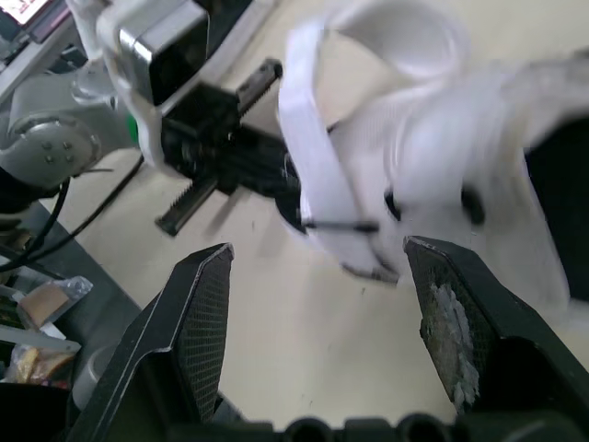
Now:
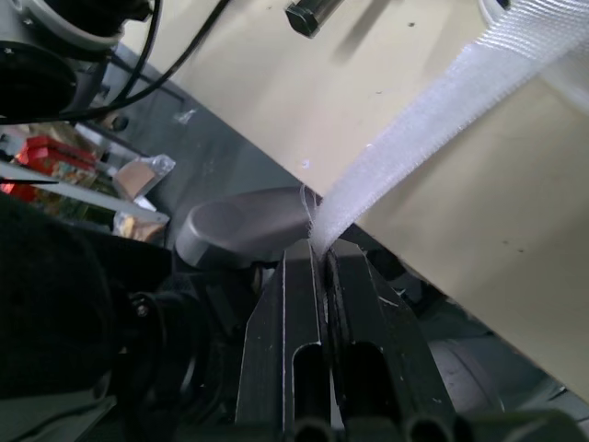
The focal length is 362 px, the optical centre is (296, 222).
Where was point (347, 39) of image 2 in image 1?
[210, 225]
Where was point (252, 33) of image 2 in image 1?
[146, 210]
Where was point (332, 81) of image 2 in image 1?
hidden
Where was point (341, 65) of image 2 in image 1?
hidden
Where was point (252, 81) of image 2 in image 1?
[143, 249]
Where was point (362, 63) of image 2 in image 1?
hidden
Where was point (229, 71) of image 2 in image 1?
[126, 238]
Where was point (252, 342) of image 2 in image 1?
on the gripper
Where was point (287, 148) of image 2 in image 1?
hidden
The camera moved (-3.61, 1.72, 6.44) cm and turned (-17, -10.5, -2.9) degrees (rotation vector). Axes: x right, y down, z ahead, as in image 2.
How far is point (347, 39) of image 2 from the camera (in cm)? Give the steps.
In image 1: (210, 225)
Lens distortion: small
With the camera's turn undone = (210, 225) rotated by (17, 10.5, 2.9) degrees = (279, 113)
Shift in y = 113 - 39 = 74 px
Pixels from centre = 113 - 222 = -109 px
Depth = (focal length * move down - pixels from centre * move ahead) / shift = (362 * 1.72 - (-109) * 6.44) / 74 = (622.64 - (-701.96)) / 74 = 1324.6 / 74 = 17.9 cm
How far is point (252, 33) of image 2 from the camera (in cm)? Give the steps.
In image 1: (146, 210)
Lens distortion: small
With the camera's turn undone = (146, 210) rotated by (17, 10.5, 2.9) degrees = (217, 96)
Shift in y = 96 - 33 = 63 px
Pixels from centre = 96 - 222 = -126 px
Depth = (focal length * move down - pixels from centre * move ahead) / shift = (362 * 1.72 - (-126) * 6.44) / 63 = (622.64 - (-811.44)) / 63 = 1434.08 / 63 = 22.8 cm
